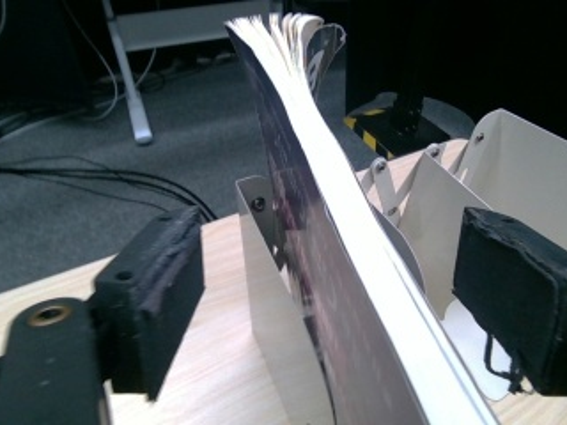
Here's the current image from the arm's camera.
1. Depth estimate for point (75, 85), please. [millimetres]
1546mm.
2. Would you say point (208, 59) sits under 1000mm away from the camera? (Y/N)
N.
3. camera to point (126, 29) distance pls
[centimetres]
170cm.
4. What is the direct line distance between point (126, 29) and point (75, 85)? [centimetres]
36cm.
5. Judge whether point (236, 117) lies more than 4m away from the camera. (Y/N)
N.
